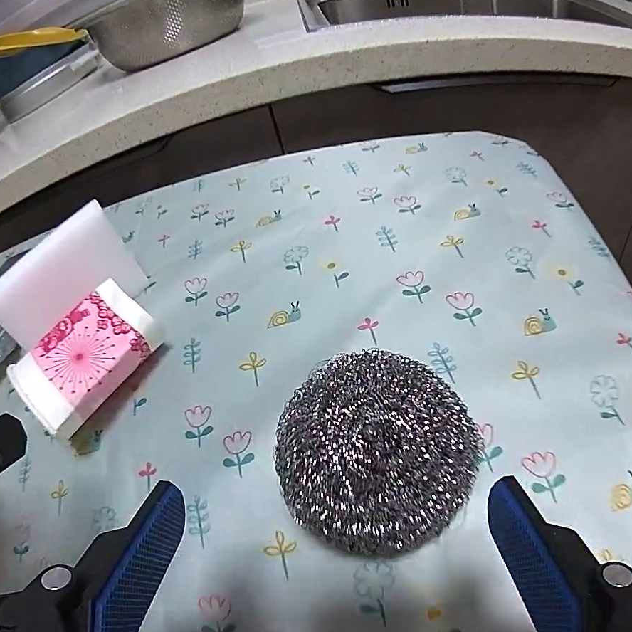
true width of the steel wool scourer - 7.3 cm.
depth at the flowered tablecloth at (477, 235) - 25.4 cm.
